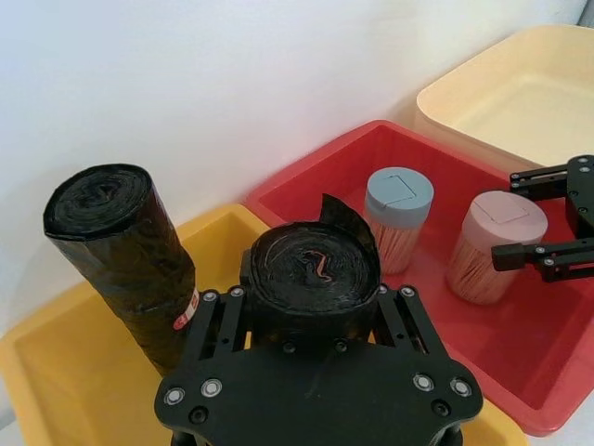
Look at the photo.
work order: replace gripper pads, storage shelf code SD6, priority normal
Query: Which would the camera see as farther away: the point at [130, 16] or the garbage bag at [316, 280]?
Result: the point at [130, 16]
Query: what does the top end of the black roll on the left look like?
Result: it shows a spiral of tightly wound layers.
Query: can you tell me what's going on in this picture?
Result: a black gripper is holding a roll of black plastic over a yellow bin that has another black roll in it, next to a red bin with two containers of thin sticks and an empty cream bin.
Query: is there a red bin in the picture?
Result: yes, there's a red bin on the right side.
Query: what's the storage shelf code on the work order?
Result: the storage shelf code is SD6.
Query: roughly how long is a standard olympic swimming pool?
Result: about 50 metres
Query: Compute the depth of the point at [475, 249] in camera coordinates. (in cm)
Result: 25.3 centimeters
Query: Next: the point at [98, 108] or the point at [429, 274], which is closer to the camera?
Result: the point at [98, 108]
